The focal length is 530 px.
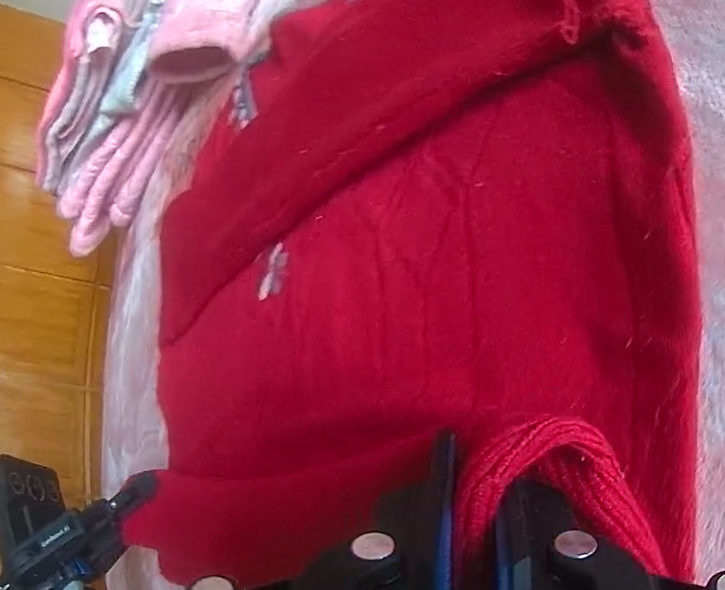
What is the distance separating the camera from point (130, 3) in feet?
1.793

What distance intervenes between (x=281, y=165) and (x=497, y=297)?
0.579ft

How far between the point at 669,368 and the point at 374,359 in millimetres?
120

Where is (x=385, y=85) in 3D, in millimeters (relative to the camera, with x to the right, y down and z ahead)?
(7, -96, 229)

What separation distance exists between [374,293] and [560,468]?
0.413 ft

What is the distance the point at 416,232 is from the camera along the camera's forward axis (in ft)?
0.669

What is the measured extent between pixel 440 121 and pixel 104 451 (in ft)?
2.554

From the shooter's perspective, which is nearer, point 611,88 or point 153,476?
point 611,88

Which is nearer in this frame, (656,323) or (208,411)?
(656,323)

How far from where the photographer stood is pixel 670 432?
108 mm

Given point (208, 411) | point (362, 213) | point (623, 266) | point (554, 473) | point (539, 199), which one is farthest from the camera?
point (208, 411)

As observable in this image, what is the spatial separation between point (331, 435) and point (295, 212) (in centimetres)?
11.8

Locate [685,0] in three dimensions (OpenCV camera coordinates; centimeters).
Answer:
(9.8, -9.8, 12.6)

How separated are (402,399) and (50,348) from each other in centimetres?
189.9

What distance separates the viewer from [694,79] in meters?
0.121

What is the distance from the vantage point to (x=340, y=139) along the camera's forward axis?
0.246m

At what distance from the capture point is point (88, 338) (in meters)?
1.773

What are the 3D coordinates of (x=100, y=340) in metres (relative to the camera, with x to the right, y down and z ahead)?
(-0.999, 0.158, 1.798)

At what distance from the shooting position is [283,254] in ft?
0.936

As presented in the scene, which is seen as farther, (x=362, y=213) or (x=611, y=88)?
(x=362, y=213)

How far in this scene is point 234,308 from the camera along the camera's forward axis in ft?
1.089

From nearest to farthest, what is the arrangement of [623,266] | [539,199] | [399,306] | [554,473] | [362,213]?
1. [554,473]
2. [623,266]
3. [539,199]
4. [399,306]
5. [362,213]

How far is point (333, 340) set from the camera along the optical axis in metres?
0.234
